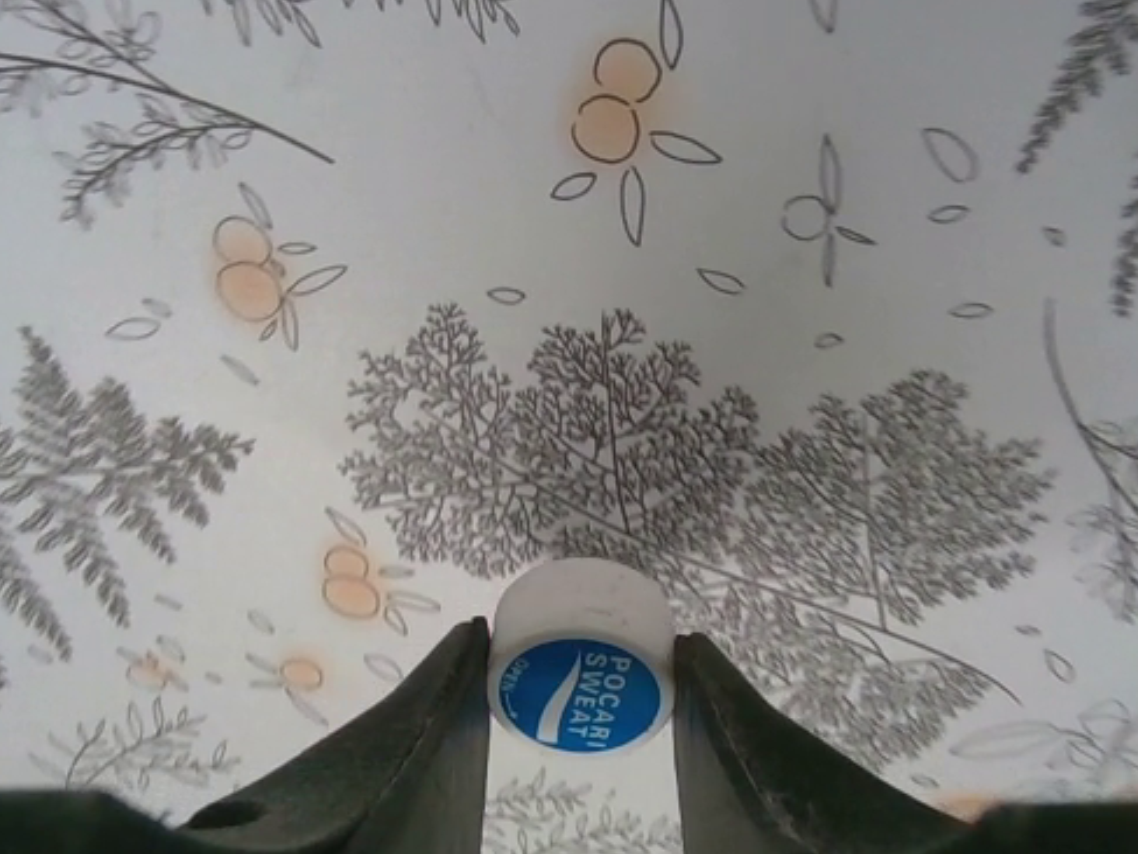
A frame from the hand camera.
[request] Is the white cap at pixel (x=581, y=626) small enough across to fit a 1 cm opening?
[reply] No.
[request] For this image, determine the depth of the white cap at pixel (x=581, y=626). Report lengths in centimetres. Digits only.
[reply] 13.3
